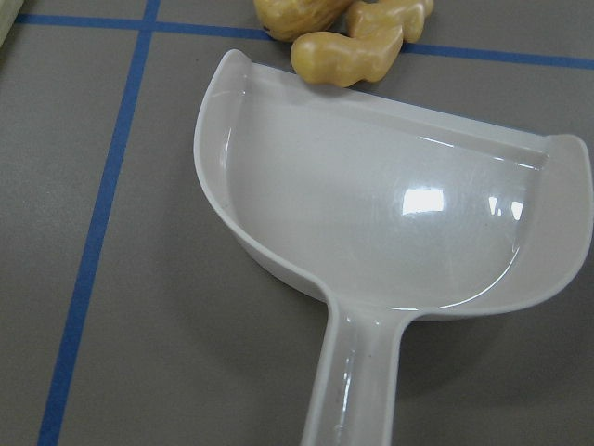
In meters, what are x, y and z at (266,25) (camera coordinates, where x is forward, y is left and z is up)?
(0.305, 0.022, 0.141)

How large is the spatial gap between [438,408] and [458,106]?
20.3 centimetres

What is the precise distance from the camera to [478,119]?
1.002 feet

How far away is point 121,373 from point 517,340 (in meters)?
0.22

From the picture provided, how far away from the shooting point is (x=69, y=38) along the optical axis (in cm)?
31.3

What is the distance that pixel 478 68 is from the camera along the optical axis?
324 mm

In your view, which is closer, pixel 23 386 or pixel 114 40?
pixel 23 386

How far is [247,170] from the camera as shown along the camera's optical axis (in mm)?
278

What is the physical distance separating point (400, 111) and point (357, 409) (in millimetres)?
206

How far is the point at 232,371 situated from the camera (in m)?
0.23

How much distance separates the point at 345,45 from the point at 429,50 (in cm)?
8.0

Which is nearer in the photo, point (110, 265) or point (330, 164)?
point (110, 265)

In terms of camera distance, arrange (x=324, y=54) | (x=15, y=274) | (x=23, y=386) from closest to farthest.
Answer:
(x=23, y=386) < (x=15, y=274) < (x=324, y=54)

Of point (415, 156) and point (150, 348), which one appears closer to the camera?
point (150, 348)

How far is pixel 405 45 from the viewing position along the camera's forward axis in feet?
1.08

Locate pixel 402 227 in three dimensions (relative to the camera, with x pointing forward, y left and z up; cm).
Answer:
(26.9, -6.5, -0.1)

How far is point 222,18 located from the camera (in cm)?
32.9

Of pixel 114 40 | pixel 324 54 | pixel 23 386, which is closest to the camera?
pixel 23 386

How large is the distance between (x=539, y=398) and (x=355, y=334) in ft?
0.41

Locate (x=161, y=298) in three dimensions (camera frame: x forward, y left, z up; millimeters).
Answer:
(245, 77, -41)

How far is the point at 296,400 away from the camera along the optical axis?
8.98 inches

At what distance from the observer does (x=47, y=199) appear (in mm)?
264

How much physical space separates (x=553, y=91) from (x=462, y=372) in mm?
221
